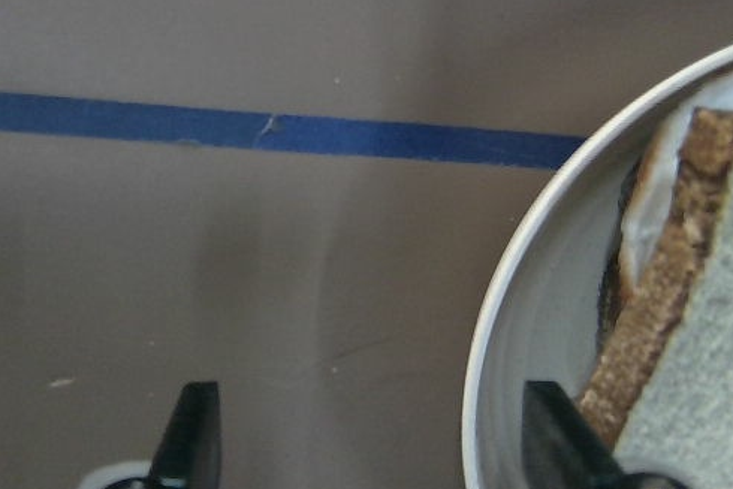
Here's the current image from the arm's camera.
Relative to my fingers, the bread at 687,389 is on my right.
